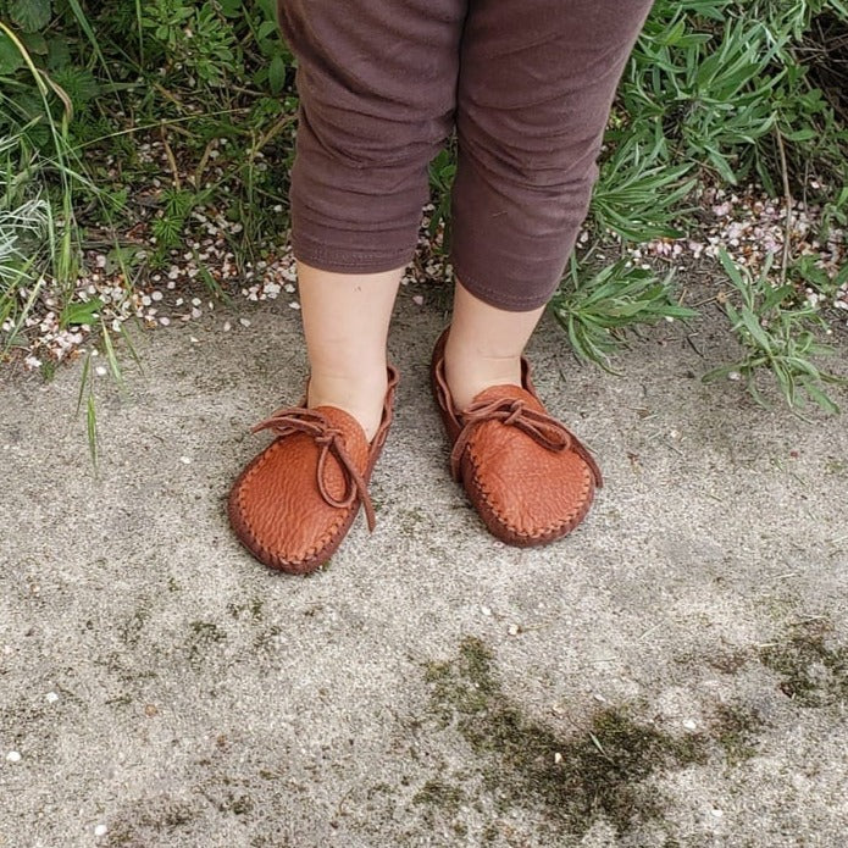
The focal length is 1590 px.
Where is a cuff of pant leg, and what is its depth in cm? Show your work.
Location: (349, 259)
Endpoints: (292, 251), (409, 262)
Size in the image = sqrt((409 - 292)^2 + (262 - 251)^2) = 118 px
True size ≈ 6.6 cm
Depth = focal length * true size / size in the image = 1590 * 6.6 / 118 = 88.9 cm
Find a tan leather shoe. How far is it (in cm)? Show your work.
Location: (516, 460)
Endpoints: (436, 345), (570, 531)
Size in the image = sqrt((570 - 436)^2 + (531 - 345)^2) = 229 px
True size ≈ 14.0 cm
Depth = focal length * true size / size in the image = 1590 * 14.0 / 229 = 97.2 cm
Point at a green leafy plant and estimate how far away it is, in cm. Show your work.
Location: (611, 308)
Endpoints: (559, 321), (670, 291)
Size in the image = sqrt((670 - 559)^2 + (321 - 291)^2) = 115 px
True size ≈ 7.6 cm
Depth = focal length * true size / size in the image = 1590 * 7.6 / 115 = 105.1 cm
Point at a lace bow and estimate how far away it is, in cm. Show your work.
Location: (521, 422)
Endpoints: (460, 420), (591, 454)
Size in the image = sqrt((591 - 460)^2 + (454 - 420)^2) = 135 px
True size ≈ 8.3 cm
Depth = focal length * true size / size in the image = 1590 * 8.3 / 135 = 97.8 cm
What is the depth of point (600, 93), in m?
0.825
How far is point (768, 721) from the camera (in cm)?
89.9
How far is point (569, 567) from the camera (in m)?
0.959
